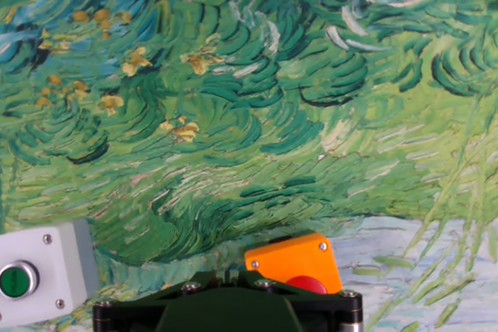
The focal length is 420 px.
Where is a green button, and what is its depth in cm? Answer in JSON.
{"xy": [31, 273], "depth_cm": 32.9}
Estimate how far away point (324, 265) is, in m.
0.347
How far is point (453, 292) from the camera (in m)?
0.409
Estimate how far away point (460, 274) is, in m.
0.409
